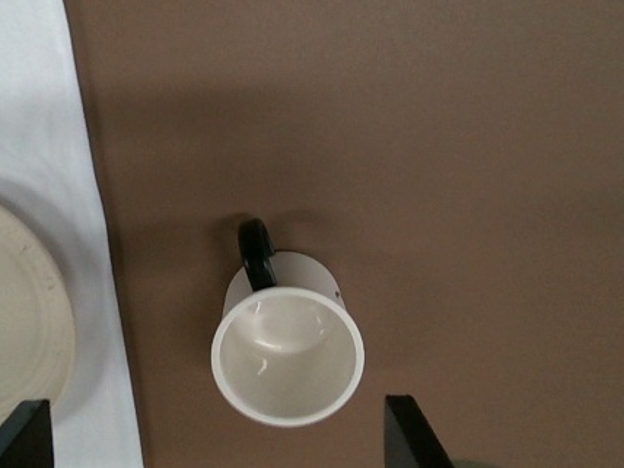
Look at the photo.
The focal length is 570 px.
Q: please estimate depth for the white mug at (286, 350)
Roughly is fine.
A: 17 in.
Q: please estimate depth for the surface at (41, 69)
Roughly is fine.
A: 14 in.
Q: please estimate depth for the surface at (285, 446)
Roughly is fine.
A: 19 in.
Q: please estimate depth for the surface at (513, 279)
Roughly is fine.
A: 17 in.
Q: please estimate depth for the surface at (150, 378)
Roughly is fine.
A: 17 in.
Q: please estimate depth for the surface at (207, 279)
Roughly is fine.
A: 17 in.
